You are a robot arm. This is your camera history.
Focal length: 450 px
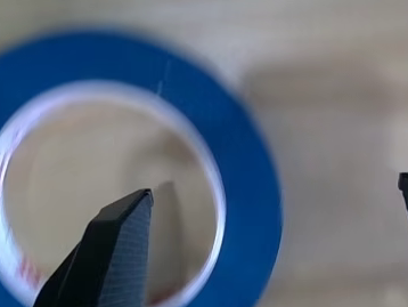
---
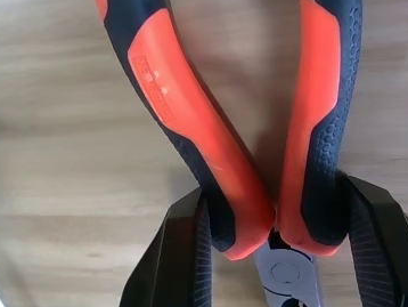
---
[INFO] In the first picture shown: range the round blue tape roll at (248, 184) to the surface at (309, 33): 0.059 metres
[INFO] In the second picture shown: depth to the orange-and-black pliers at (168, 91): 0.108 metres
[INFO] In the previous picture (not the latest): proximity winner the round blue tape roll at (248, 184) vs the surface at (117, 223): the surface at (117, 223)
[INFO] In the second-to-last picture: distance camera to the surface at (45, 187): 0.172 metres
